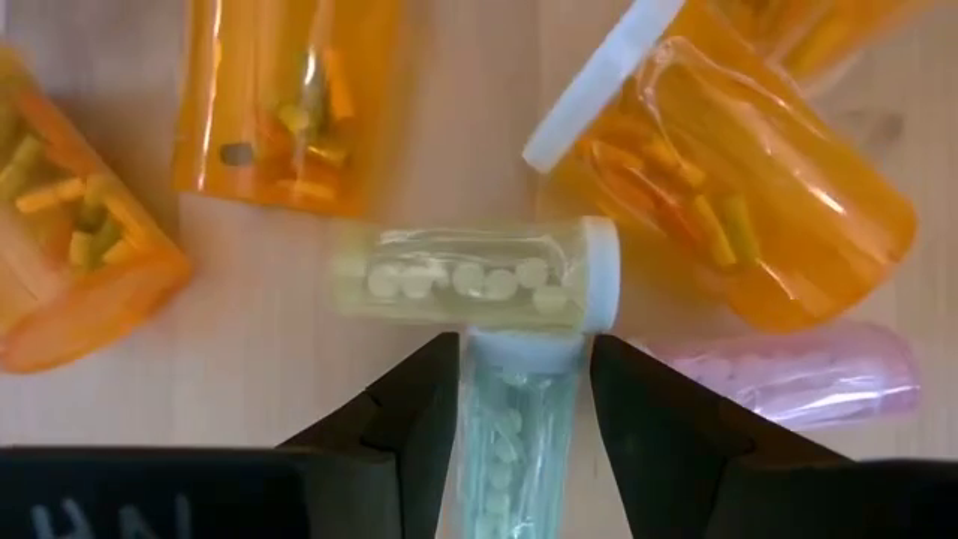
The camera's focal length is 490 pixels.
gap fingertips the pink bottle located at (x=827, y=376): 7.2 centimeters.
gap fingertips the orange bottle located at (x=680, y=136): 5.7 centimeters.
gap fingertips the white cap located at (x=603, y=256): 2.9 centimeters.
